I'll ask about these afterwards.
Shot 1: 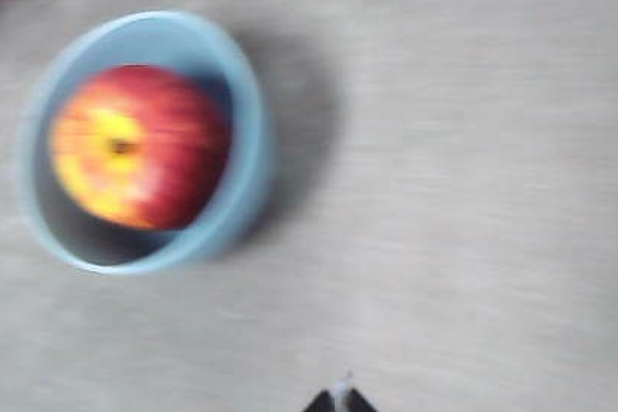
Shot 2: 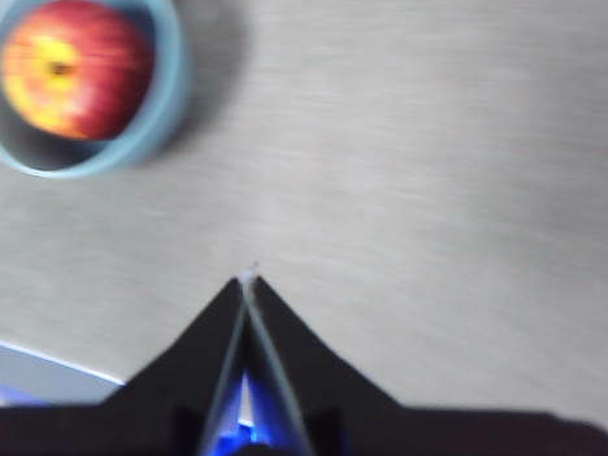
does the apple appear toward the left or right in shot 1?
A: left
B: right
A
